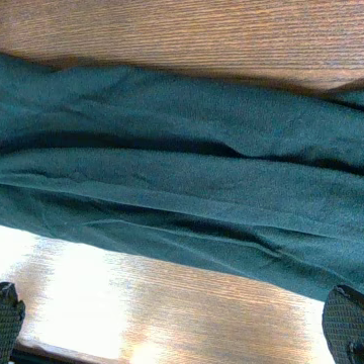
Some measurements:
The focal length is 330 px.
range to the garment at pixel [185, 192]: 11 inches
